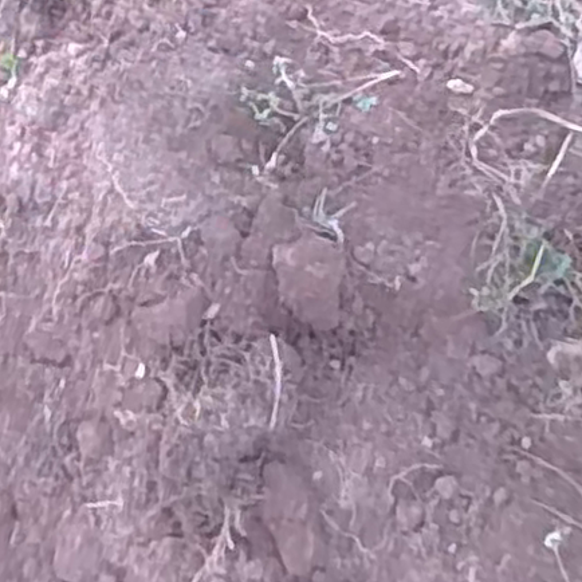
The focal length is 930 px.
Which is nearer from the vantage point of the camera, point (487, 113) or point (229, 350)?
point (229, 350)

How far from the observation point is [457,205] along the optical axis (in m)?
0.916

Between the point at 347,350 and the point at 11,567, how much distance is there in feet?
1.154

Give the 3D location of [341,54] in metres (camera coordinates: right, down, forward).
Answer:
(0.055, -0.259, 0.993)

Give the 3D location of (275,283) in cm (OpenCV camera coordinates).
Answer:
(-1.4, -0.9, 84.9)

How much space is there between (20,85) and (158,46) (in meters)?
0.168

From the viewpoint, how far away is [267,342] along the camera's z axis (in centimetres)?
84.7

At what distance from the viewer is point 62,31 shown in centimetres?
109.1

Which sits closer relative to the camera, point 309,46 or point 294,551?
point 294,551

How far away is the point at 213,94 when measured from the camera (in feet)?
3.152

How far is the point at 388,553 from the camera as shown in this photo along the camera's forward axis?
0.807 m

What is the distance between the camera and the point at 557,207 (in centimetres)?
87.7

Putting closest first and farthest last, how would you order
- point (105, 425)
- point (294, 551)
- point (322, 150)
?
point (294, 551) < point (105, 425) < point (322, 150)

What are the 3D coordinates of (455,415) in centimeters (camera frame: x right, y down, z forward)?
(14.3, 10.5, 83.5)

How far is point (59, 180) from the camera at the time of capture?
0.985 meters

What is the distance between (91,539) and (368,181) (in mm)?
419

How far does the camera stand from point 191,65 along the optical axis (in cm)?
98.9

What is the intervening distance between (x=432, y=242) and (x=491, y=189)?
8.3 centimetres

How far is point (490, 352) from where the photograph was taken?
859 mm

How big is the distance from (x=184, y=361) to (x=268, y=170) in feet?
0.746

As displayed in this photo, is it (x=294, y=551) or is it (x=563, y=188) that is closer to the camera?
(x=294, y=551)

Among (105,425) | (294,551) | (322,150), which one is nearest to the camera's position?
(294,551)

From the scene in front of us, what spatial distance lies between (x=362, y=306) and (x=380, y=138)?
18.5 centimetres
